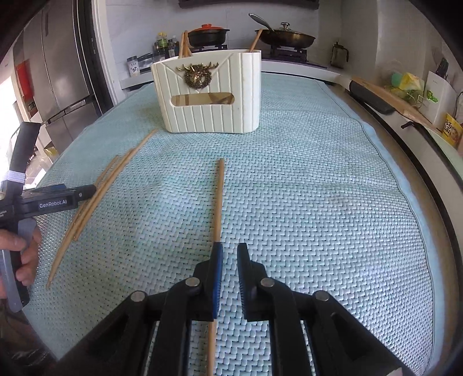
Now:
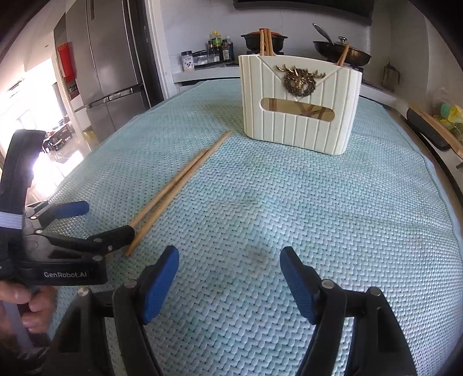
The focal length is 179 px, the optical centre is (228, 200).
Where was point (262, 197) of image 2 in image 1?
[166, 179]
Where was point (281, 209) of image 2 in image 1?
[180, 186]
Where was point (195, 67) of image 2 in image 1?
[141, 71]
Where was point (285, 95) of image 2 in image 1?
[188, 90]
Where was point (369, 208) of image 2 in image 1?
[273, 174]
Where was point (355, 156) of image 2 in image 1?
[269, 130]
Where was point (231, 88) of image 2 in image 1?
hidden
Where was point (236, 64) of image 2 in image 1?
hidden
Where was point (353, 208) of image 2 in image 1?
[253, 175]
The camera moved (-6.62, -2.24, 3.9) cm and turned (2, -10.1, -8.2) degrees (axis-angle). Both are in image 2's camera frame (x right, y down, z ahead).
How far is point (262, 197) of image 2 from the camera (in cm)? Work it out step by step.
In image 1: (166, 179)
Lens distortion: small
With the camera's turn undone = (166, 179) rotated by (-2, 10.1, 8.2) degrees = (203, 180)
Shift in x = 203 − 262 = -59 px
Pixels from centre = 203 − 228 = -25 px
Depth = (focal length × move right − pixels from centre × move ahead) ÷ shift = (179 × (-6.62) − (-25) × 3.9) ÷ (-59) = (-1184.98 − (-97.5)) ÷ (-59) = -1087.48 ÷ (-59) = 18.4 cm
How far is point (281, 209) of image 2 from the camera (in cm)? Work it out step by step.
In image 1: (180, 186)
Lens distortion: small
With the camera's turn undone = (180, 186) rotated by (-2, 10.1, 8.2) degrees = (215, 188)
Shift in x = 215 − 281 = -66 px
Pixels from centre = 215 − 228 = -13 px
Depth = (focal length × move right − pixels from centre × move ahead) ÷ shift = (179 × (-6.62) − (-13) × 3.9) ÷ (-66) = (-1184.98 − (-50.7)) ÷ (-66) = -1134.28 ÷ (-66) = 17.2 cm
